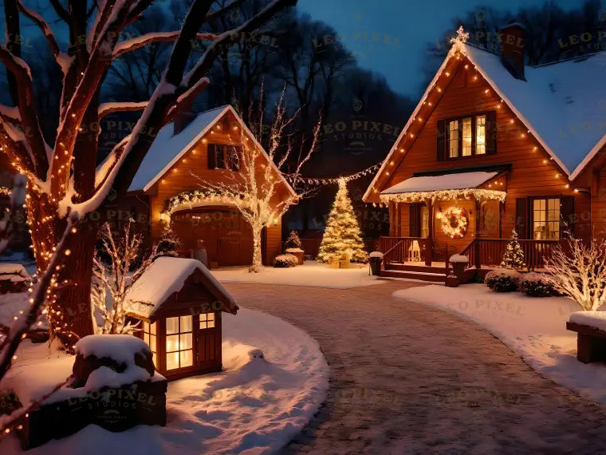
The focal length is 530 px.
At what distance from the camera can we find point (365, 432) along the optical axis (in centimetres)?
589

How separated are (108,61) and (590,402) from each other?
26.2 feet

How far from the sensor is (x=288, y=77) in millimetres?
39542

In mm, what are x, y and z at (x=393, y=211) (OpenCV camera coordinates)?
(3924, -672, 22524)

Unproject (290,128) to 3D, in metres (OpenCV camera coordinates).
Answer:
(-0.88, -7.29, 38.72)

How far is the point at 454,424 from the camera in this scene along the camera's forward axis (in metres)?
6.03

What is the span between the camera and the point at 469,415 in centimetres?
628

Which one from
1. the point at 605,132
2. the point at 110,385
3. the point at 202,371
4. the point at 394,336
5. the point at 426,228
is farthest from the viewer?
the point at 426,228

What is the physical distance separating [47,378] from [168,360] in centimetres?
202

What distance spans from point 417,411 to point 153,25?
3959 centimetres

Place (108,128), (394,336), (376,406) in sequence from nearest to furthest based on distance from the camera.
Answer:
1. (376,406)
2. (394,336)
3. (108,128)

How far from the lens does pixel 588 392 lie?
698cm

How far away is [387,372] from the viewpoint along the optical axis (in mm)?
8169

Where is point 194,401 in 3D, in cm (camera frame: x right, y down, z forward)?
(-138, 222, 679)

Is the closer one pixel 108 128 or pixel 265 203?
pixel 265 203

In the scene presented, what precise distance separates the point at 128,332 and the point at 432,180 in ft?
48.9

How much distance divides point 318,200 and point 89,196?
117 ft

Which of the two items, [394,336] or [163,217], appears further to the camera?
[163,217]

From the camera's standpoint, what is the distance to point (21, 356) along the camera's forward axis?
864 cm

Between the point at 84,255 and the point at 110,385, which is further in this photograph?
the point at 84,255

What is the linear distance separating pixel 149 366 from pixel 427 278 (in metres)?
14.4

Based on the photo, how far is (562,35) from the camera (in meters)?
36.3

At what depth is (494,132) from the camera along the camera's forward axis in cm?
1960
